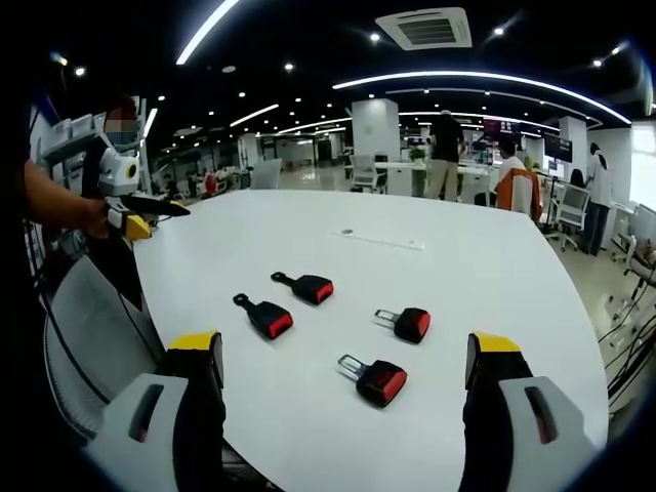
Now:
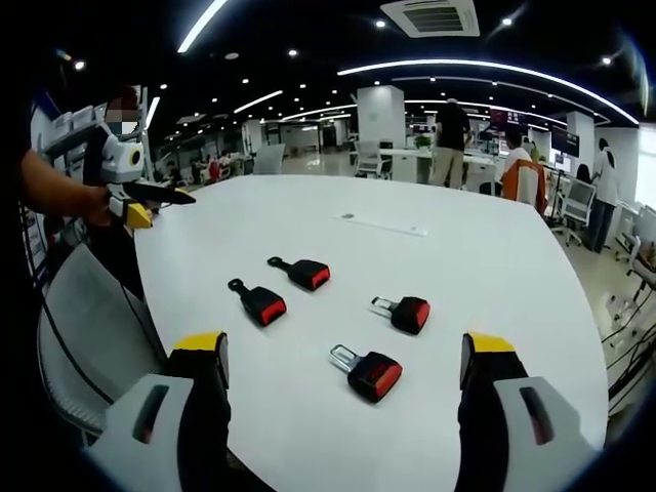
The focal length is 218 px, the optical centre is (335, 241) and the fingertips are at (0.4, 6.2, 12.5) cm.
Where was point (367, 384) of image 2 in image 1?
[375, 390]
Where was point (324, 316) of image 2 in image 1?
[329, 328]
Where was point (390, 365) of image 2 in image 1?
[395, 372]
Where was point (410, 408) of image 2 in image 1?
[416, 412]
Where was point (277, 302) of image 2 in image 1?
[283, 316]
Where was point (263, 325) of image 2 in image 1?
[271, 338]
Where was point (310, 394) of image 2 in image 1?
[319, 401]
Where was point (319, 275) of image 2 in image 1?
[323, 289]
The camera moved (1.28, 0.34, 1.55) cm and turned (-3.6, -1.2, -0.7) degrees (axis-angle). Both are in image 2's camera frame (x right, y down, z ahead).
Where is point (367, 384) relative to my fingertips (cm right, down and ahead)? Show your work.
Same point in image 1: (375, 390)
Lens distortion: too large to triangulate
Depth ≈ 19.3 cm
Right of the camera ≈ 3.4 cm
Down from the camera ≈ 15.2 cm
Offset = (right, down, depth) - fingertips = (3.4, 15.2, 19.3) - (0.4, 6.2, 12.5) = (3.0, 9.0, 6.8) cm
Between the fingers? no
